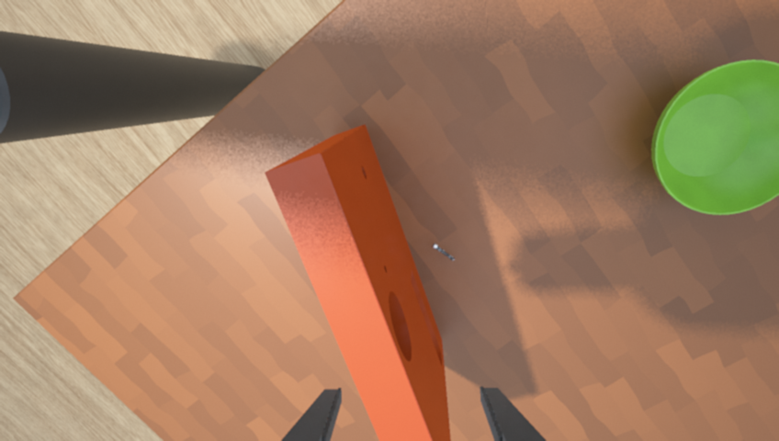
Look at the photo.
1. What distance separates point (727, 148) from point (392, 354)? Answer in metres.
~0.288 m
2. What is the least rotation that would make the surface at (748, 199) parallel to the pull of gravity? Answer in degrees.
~20 deg
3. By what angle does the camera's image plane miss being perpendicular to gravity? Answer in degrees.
~17 deg
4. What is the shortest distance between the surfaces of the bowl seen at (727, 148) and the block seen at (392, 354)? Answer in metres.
~0.181 m
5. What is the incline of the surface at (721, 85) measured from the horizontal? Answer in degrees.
~44 deg
